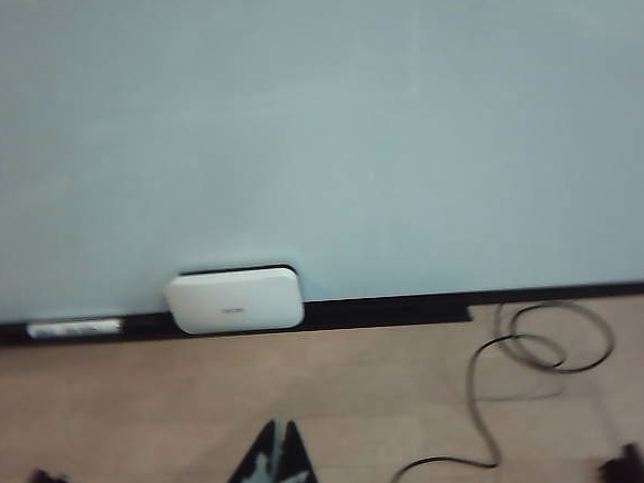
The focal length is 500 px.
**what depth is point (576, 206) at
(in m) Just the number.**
0.420

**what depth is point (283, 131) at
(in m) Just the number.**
0.416

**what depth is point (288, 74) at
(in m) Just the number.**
0.392

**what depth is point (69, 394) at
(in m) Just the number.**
1.489

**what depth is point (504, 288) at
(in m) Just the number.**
0.469

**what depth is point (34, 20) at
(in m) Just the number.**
0.394

